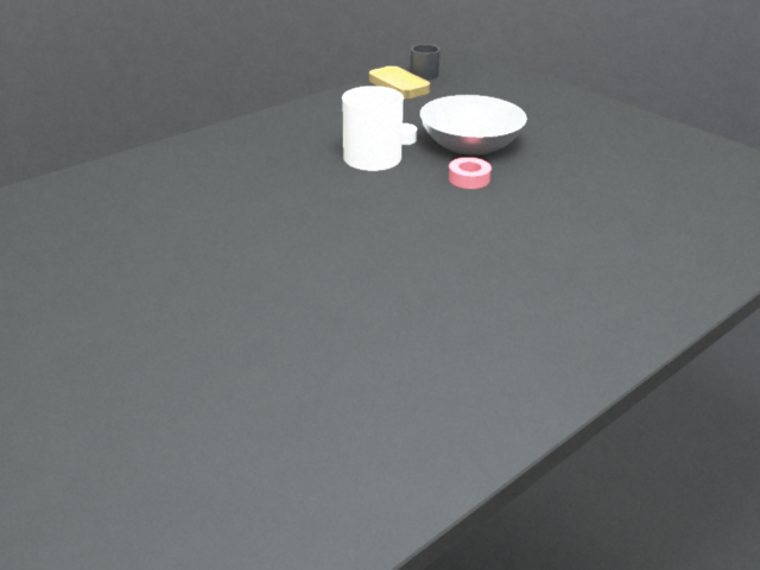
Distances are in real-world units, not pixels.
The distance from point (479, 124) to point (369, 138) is 22.0 cm.
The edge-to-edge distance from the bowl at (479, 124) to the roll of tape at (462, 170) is 1.7 cm.
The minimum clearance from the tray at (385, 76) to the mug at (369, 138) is 16.9 cm.
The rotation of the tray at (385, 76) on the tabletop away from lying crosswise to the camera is 54°.
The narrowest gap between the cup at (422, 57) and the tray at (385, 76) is 1.5 cm.
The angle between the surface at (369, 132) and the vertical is 0°.
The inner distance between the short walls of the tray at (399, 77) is 9.8 cm.
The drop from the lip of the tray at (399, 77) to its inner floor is 0.8 cm.
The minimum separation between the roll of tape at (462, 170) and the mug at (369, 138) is 8.0 cm.
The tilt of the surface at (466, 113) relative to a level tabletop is 53°.
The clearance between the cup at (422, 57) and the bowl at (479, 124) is 20.0 cm.
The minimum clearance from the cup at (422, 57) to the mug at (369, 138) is 26.1 cm.
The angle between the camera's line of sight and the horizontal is 35°.
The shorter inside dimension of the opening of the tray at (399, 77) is 4.6 cm.
